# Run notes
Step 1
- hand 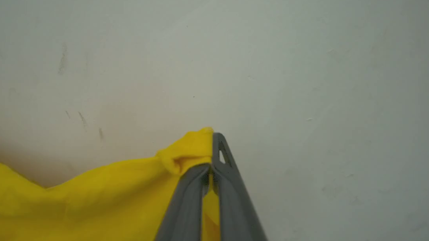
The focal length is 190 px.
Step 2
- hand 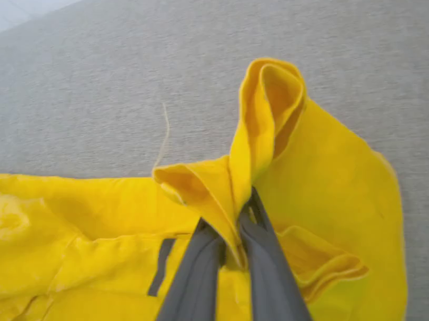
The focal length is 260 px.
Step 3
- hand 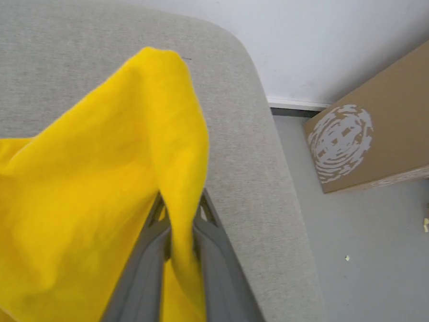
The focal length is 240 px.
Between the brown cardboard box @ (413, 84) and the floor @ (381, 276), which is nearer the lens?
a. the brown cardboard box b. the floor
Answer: a
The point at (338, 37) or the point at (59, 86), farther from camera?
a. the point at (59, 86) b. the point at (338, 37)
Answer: b
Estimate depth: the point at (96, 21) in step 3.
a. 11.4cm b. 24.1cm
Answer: b
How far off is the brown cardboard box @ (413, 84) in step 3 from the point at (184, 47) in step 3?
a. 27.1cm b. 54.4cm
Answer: b
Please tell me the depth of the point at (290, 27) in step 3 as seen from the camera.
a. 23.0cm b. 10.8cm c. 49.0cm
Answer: c
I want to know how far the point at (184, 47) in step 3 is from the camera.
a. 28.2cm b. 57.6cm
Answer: a
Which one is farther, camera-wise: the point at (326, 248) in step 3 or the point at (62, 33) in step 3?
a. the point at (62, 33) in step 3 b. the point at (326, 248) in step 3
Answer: b
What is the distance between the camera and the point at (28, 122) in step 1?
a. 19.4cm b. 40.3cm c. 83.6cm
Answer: a
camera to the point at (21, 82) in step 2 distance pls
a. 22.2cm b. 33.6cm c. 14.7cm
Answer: b
